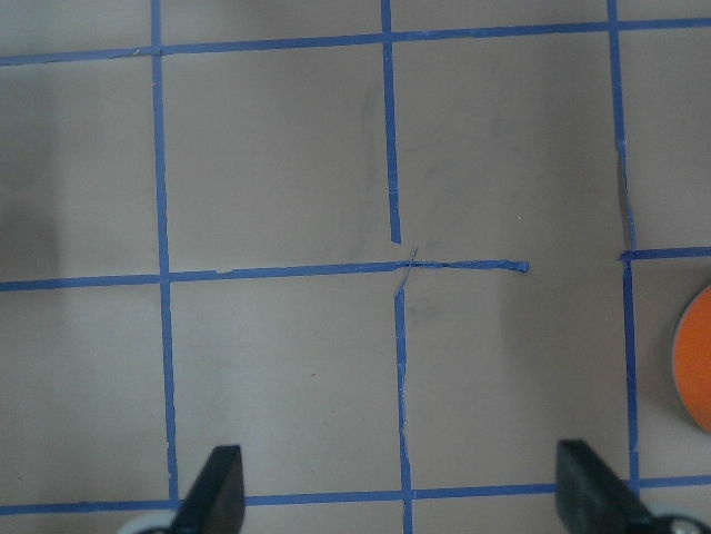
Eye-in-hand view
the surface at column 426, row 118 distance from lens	21.0 inches
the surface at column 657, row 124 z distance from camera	20.9 inches
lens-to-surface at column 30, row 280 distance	21.2 inches
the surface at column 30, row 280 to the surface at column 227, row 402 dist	9.5 inches
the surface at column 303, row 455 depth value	21.2 inches
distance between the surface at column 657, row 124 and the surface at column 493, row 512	17.2 inches
